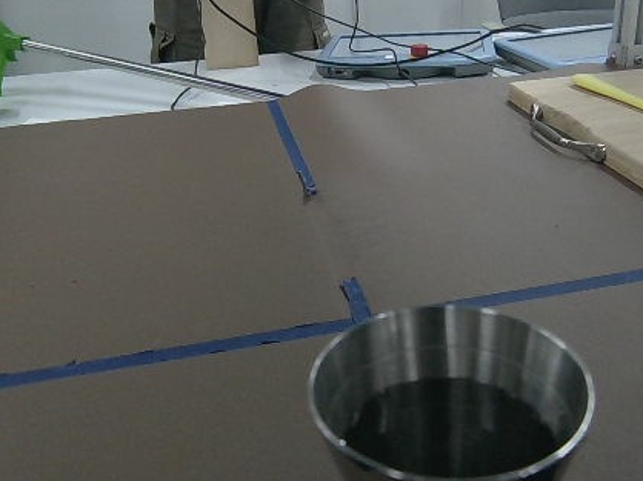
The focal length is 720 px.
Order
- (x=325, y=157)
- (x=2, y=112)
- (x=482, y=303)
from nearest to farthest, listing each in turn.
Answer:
1. (x=482, y=303)
2. (x=325, y=157)
3. (x=2, y=112)

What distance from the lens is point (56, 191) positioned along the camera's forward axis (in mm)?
525

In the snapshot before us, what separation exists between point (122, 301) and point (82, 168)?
21.8 cm

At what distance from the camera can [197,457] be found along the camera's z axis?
11.04 inches

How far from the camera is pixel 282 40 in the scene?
1.645m

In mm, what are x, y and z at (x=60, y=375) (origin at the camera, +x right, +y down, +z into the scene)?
(-116, 60, 333)

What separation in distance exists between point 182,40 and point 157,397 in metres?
1.377

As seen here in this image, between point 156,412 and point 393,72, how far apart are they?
917 millimetres

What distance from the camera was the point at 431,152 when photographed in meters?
0.547

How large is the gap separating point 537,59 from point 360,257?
0.822 m

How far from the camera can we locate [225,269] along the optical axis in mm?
407

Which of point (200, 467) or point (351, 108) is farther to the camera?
point (351, 108)

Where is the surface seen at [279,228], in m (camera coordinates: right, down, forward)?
(-0.026, -0.008, 0.450)

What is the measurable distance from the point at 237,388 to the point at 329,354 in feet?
0.358

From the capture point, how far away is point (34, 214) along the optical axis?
0.491 m

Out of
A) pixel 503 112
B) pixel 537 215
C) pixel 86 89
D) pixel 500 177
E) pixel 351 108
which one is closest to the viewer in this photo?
pixel 537 215

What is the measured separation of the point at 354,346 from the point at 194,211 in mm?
278

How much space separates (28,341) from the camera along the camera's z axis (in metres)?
0.358

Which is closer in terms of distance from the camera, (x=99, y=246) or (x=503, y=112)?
(x=99, y=246)

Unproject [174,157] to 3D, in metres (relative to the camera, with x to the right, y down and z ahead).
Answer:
(-0.117, -0.066, 0.575)

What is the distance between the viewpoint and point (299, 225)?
1.478 feet

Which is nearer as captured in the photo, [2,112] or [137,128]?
[137,128]

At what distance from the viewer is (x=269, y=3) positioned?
1.605 m
